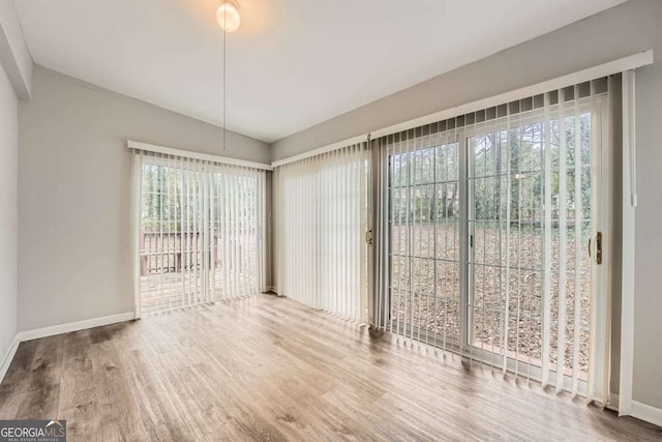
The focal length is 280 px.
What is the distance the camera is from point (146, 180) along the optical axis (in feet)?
12.6

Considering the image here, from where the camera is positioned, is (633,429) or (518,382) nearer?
(633,429)

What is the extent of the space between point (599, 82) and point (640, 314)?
5.18 feet

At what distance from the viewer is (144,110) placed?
386 centimetres

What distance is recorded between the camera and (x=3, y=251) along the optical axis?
2.52 metres

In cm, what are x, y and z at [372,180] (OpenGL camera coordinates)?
(50, 48, -334)

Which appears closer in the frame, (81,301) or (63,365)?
(63,365)

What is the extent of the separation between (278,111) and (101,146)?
89.4 inches

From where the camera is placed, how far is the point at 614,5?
6.17 feet

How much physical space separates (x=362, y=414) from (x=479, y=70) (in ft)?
9.61

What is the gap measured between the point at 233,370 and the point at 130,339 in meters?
1.51

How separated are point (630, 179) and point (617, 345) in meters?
1.11

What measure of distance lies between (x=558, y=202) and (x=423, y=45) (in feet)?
5.41

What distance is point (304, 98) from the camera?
3471 millimetres

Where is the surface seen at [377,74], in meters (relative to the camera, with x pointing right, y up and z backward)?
(0.46, 1.48, -2.83)

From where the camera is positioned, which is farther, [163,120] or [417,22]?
[163,120]

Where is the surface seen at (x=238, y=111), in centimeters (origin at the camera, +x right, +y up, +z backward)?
(-130, 155, -395)

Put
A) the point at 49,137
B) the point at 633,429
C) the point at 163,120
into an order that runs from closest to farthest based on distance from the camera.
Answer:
the point at 633,429 → the point at 49,137 → the point at 163,120

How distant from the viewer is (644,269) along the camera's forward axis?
181 centimetres

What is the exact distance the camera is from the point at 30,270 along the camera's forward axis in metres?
3.08

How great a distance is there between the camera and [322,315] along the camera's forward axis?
12.8 feet

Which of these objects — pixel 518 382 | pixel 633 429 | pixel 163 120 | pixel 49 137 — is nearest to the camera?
pixel 633 429

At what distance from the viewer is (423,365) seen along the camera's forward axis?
2504 mm
